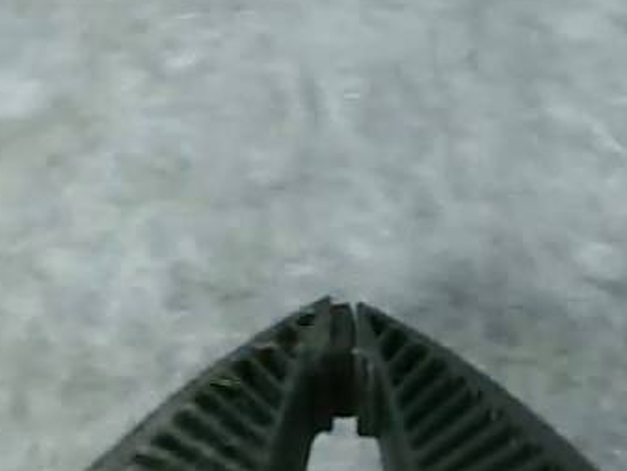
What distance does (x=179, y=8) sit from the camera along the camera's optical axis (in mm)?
156

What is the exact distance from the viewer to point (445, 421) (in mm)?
107

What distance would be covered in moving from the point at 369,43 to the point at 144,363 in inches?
2.72

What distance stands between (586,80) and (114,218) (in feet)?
0.290

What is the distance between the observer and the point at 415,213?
149mm

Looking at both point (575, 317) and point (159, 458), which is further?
point (575, 317)

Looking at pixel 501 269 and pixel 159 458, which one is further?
pixel 501 269

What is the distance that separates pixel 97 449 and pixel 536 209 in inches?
3.38

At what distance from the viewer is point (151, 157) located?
0.154m

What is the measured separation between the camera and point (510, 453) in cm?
9.7

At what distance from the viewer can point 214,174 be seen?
153mm

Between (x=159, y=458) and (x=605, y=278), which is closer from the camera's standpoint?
(x=159, y=458)

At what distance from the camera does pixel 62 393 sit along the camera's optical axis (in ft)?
0.490

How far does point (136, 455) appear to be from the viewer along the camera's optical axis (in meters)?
0.100

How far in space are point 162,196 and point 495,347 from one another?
0.064m

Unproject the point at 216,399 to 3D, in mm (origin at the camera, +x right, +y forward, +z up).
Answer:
(-12, 109, -21)

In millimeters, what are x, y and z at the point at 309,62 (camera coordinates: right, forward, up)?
(-1, 154, 31)

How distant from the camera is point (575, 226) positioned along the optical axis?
0.484 feet

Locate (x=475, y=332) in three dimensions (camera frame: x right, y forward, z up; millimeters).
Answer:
(28, 146, -17)

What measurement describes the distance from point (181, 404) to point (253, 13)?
0.255ft

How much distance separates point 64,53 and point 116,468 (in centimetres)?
8.6
